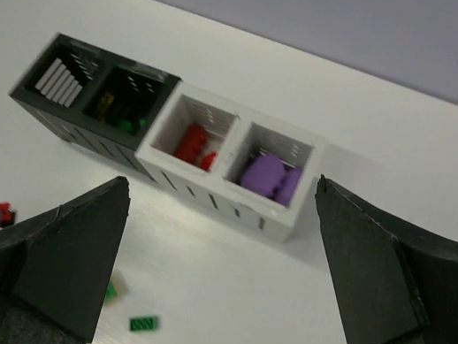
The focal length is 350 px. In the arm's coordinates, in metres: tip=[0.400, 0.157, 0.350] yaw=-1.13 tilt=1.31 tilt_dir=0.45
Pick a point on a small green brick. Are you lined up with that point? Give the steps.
Small green brick: pixel (142, 323)
Spot straight below the gripper: (243, 264)
Error right in the image ≈ -0.127 m
Error up in the image ≈ -0.070 m
Image right, in the arm's axes = (cos(yaw), sin(yaw)) = (cos(-1.13), sin(-1.13)) = (0.427, -0.904)
Image up, in the arm's axes = (-sin(yaw), cos(yaw)) = (0.904, 0.427)
Move = error right × image right + error up × image up = -0.127 × (0.427, -0.904) + (-0.070) × (0.904, 0.427) = (-0.118, 0.085) m
New position = tip + move = (0.400, 0.157) + (-0.118, 0.085) = (0.282, 0.242) m
Length of the move = √((-0.118)² + 0.085²) = 0.145 m
Lined up (within 0.02 m)? 0.145 ≥ 0.02, so no
